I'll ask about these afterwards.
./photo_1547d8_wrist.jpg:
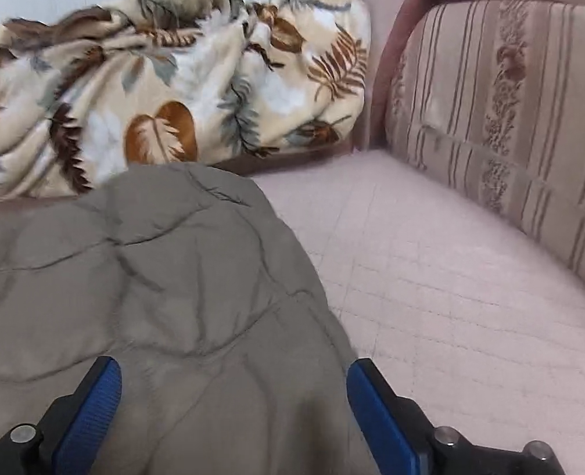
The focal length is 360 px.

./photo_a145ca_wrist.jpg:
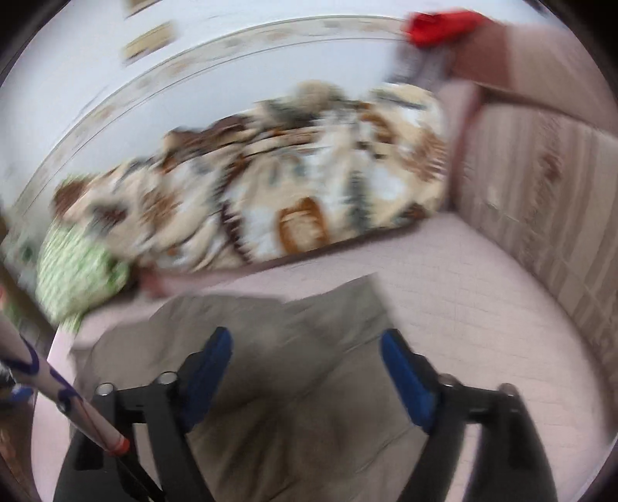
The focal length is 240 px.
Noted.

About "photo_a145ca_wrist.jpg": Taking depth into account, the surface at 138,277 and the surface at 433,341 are 67.2 cm apart.
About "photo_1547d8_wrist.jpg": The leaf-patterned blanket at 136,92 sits 46.7 cm from the camera.
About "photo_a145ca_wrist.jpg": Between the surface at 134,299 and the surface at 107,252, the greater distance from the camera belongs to the surface at 134,299.
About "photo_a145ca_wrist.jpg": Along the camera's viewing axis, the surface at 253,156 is 46.0 cm out.
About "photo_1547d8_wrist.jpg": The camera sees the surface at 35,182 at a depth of 42.6 cm.
